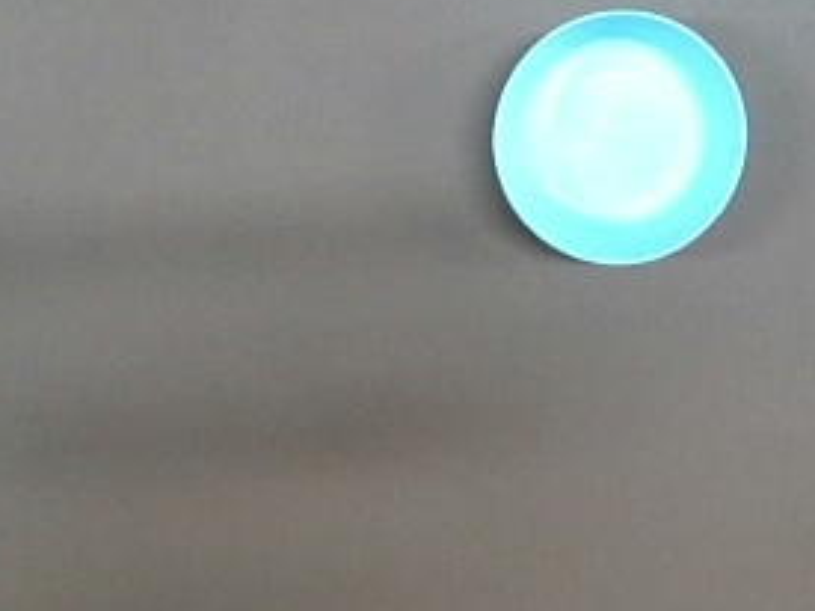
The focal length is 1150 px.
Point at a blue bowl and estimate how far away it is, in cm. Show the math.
Location: (617, 143)
Opposite edges: (529, 227), (709, 47)
Apparent size = √((709 − 529)² + (227 − 47)²) = 255 px
True size ≈ 12.5 cm
Distance from the camera = focal length × true size / apparent size = 1150 × 12.5 / 255 = 56.4 cm
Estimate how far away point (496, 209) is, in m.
0.601
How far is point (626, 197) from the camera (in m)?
0.591
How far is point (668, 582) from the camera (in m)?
0.646
